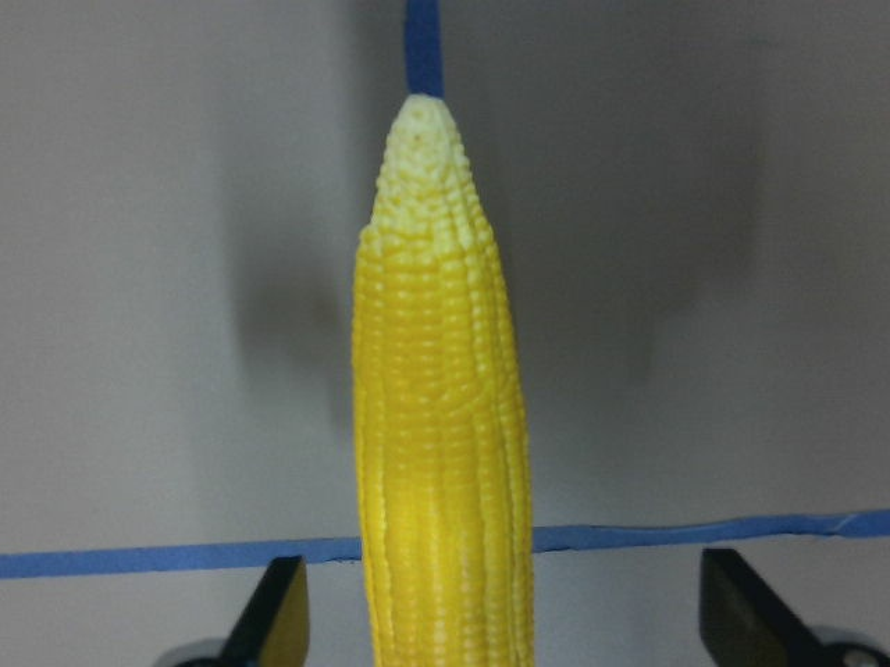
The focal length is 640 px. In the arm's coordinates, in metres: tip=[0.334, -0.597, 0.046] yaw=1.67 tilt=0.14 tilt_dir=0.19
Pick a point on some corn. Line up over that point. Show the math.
Corn: pixel (440, 410)
Where the gripper would land: (496, 548)
Offset right in the picture ≈ -0.013 m
Offset up in the picture ≈ 0.039 m
Picture right, in the arm's axes = (cos(yaw), sin(yaw)) = (cos(1.67), sin(1.67)) = (-0.099, 0.995)
Picture up, in the arm's axes = (-sin(yaw), cos(yaw)) = (-0.995, -0.099)
Move = offset right × picture right + offset up × picture up = -0.013 × (-0.099, 0.995) + 0.039 × (-0.995, -0.099) = (-0.038, -0.017) m
Goal = tip + move = (0.334, -0.597) + (-0.038, -0.017) = (0.296, -0.614) m
Length of the move = √((-0.038)² + (-0.017)²) = 0.042 m
Lined up before the move (within 0.02 m)? 0.042 ≥ 0.02, so no
